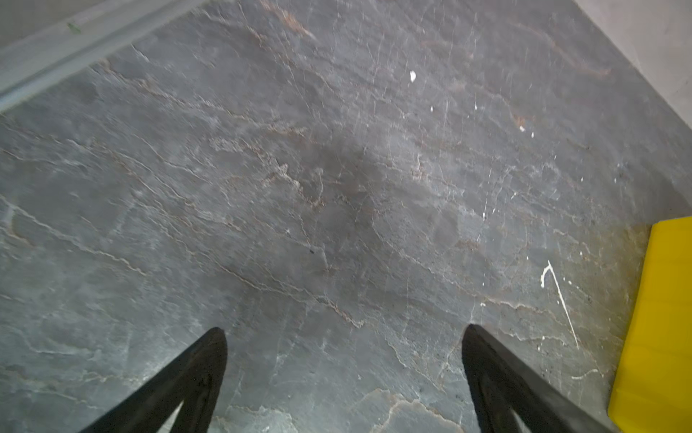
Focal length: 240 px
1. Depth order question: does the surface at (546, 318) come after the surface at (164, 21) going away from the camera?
yep
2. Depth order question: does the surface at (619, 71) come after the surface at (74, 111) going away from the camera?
yep
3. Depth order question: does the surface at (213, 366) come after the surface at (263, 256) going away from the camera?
nope
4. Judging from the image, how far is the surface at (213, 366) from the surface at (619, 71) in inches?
22.0
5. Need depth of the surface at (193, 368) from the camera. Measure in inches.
3.0
